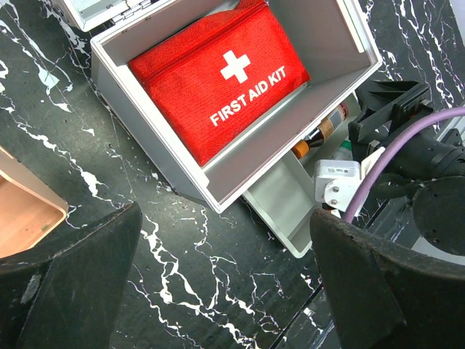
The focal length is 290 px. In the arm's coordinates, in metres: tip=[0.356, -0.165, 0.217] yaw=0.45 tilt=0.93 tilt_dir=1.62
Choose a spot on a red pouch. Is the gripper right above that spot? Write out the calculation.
Red pouch: pixel (220, 73)
Where the gripper would land: (146, 185)
Gap right in the image ≈ 0.074 m
Gap up in the image ≈ 0.126 m
Image right, in the arm's axes = (cos(yaw), sin(yaw)) = (cos(0.45), sin(0.45)) = (0.900, 0.435)
Image up, in the arm's axes = (-sin(yaw), cos(yaw)) = (-0.435, 0.900)
Move = gap right × image right + gap up × image up = 0.074 × (0.900, 0.435) + 0.126 × (-0.435, 0.900) = (0.012, 0.146) m
New position = tip + move = (0.356, -0.165) + (0.012, 0.146) = (0.368, -0.019) m
Distance to move = √(0.012² + 0.146²) = 0.146 m
Lined up (within 0.02 m)? 0.146 ≥ 0.02, so no
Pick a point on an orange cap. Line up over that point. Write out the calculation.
Orange cap: pixel (304, 149)
Where the gripper would land: (146, 185)
Gap right in the image ≈ 0.198 m
Gap up in the image ≈ 0.044 m
Image right, in the arm's axes = (cos(yaw), sin(yaw)) = (cos(0.45), sin(0.45)) = (0.900, 0.435)
Image up, in the arm's axes = (-sin(yaw), cos(yaw)) = (-0.435, 0.900)
Move = gap right × image right + gap up × image up = 0.198 × (0.900, 0.435) + 0.044 × (-0.435, 0.900) = (0.159, 0.126) m
New position = tip + move = (0.356, -0.165) + (0.159, 0.126) = (0.515, -0.039) m
Distance to move = √(0.159² + 0.126²) = 0.203 m
Already lined up (within 0.02 m)? 0.203 ≥ 0.02, so no
